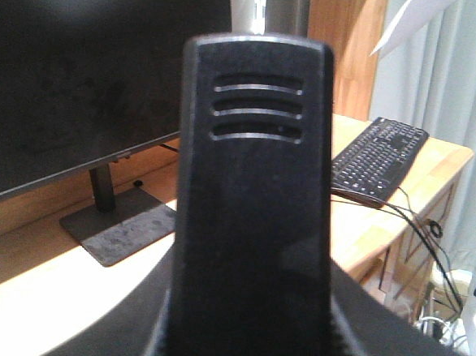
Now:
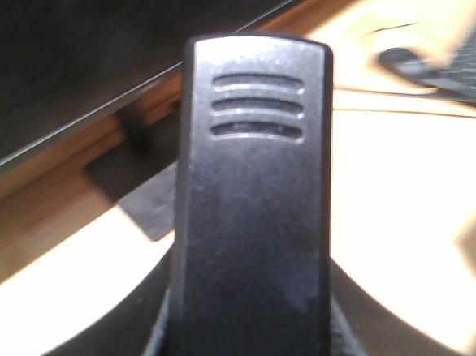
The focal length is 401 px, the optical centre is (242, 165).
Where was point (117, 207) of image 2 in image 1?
[81, 245]
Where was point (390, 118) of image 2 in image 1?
hidden
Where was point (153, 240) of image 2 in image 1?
[107, 265]
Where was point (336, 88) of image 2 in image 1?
hidden
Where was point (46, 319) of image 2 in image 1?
[17, 314]
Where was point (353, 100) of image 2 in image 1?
hidden
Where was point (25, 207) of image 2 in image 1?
[7, 245]
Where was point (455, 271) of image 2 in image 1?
hidden
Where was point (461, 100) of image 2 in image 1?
[333, 188]
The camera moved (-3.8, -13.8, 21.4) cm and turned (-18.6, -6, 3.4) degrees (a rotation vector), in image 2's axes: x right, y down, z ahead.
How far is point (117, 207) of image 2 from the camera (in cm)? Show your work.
Match in image 1: (81, 245)
Lens distortion: small
Corrected for the turn = (81, 245) rotated by (18.6, 6, -3.4) degrees = (131, 121)
Parallax in y = 121 - 207 = -86 px
Pixels from centre = 121 - 165 = -44 px
Depth = (focal length * move down - pixels from centre * move ahead) / parallax = (401 * (-13.8) - (-44) * 21.4) / (-86) = (-5533.8 - (-941.6)) / (-86) = -4592.2 / (-86) = 53.4 cm
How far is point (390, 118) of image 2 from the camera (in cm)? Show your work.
Match in image 1: hidden, so can't triangulate
Depth ~ 57.2 cm
